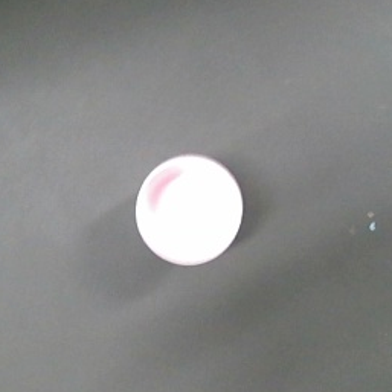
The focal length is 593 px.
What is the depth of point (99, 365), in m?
0.515
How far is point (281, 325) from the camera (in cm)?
53.1
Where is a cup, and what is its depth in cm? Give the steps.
Position in the image: (191, 212)
Edge pixels: (150, 249), (227, 171)
Span in the image = √((227 - 150)² + (249 - 171)²) = 110 px
Physical span ≈ 7.9 cm
Depth = focal length × physical span / span in the image = 593 × 7.9 / 110 = 42.6 cm
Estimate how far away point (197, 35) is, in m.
0.488
